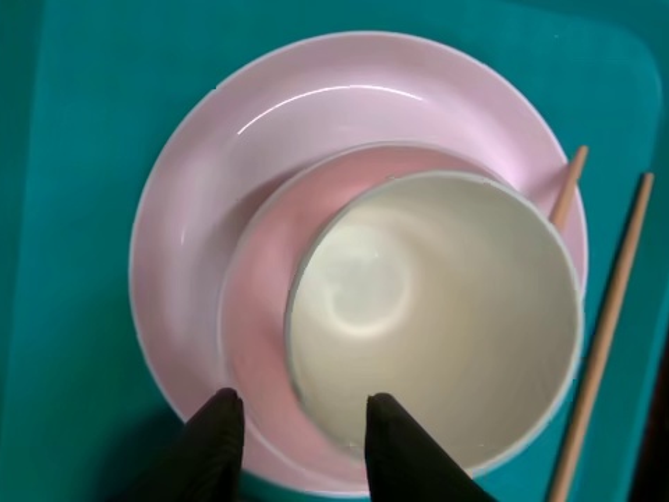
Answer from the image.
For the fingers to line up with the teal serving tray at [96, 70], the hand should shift 8 cm to the left.
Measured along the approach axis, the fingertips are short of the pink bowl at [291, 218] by 7 cm.
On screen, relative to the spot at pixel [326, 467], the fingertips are higher.
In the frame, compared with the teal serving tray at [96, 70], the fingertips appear lower.
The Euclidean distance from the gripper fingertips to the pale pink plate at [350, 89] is 14 cm.
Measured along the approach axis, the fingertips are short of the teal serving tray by 12 cm.
